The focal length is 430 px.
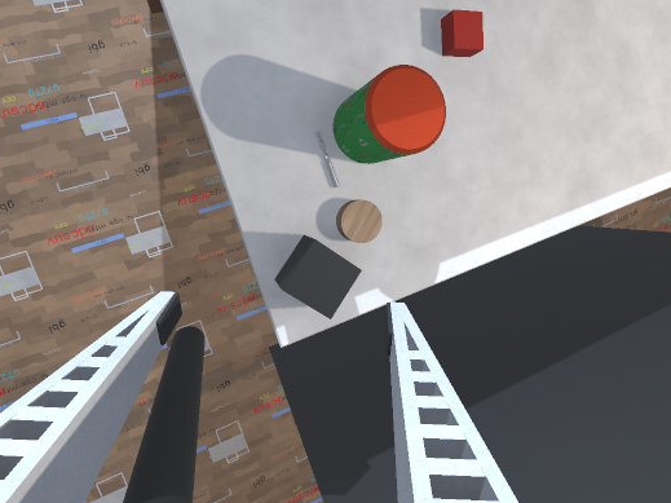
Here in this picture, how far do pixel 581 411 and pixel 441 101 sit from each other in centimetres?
58.6

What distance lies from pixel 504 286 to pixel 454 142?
0.885m

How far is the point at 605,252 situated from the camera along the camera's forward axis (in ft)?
4.145

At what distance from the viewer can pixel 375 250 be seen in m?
0.475

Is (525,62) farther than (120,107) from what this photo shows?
No

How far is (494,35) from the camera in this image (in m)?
0.483

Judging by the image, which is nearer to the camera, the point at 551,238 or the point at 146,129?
the point at 146,129

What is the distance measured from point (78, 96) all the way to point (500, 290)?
128.2 cm

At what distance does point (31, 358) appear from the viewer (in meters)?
1.221

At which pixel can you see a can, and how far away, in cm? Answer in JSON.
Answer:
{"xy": [391, 117], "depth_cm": 34.7}

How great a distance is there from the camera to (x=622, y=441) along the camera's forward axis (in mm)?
605

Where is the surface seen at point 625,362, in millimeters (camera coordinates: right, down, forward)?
(519, 198, 762)

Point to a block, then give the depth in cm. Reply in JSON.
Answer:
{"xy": [462, 34], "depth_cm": 44.4}

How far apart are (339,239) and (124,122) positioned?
1.007 metres

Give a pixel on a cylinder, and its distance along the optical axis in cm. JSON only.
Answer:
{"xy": [358, 221], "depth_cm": 44.5}

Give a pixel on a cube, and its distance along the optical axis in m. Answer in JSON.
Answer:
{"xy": [317, 276], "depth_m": 0.404}

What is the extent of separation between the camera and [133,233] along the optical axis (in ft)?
4.091

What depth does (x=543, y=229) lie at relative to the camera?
0.530 m

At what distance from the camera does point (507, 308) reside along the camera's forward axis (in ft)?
3.665

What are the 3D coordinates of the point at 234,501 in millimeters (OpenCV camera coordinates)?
(-312, 777, 1416)

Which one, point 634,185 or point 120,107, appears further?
point 120,107
